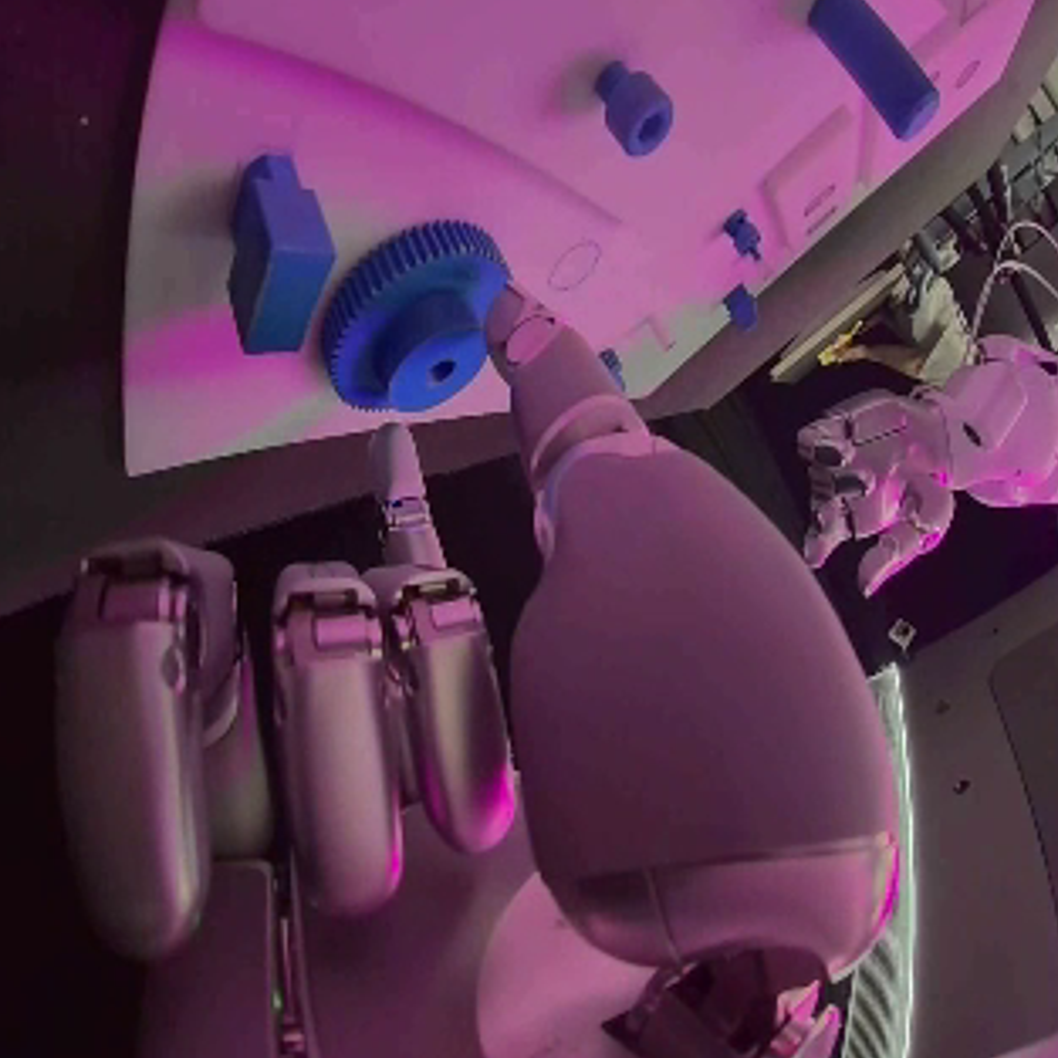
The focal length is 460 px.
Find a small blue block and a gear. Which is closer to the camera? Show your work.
Small blue block: pixel (282, 255), depth ≈ 6.2 cm
Gear: pixel (417, 316), depth ≈ 11.4 cm
Comparison: 6.2 < 11.4
Closer to the camera: small blue block
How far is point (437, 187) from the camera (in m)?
0.10
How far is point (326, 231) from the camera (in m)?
0.07
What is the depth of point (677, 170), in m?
0.12
